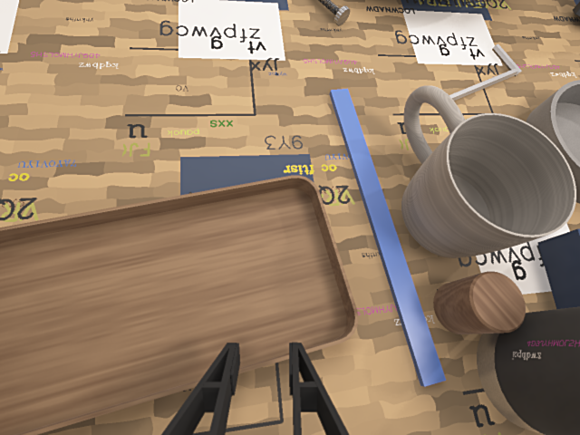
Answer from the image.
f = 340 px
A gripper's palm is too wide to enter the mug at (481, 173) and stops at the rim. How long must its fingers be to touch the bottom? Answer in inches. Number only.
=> 2
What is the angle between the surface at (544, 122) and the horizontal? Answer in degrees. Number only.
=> 90
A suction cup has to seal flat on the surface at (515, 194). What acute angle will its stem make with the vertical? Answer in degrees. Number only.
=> 85
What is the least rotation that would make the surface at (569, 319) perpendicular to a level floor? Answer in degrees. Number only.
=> 0
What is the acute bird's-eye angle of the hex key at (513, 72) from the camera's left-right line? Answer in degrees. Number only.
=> 28
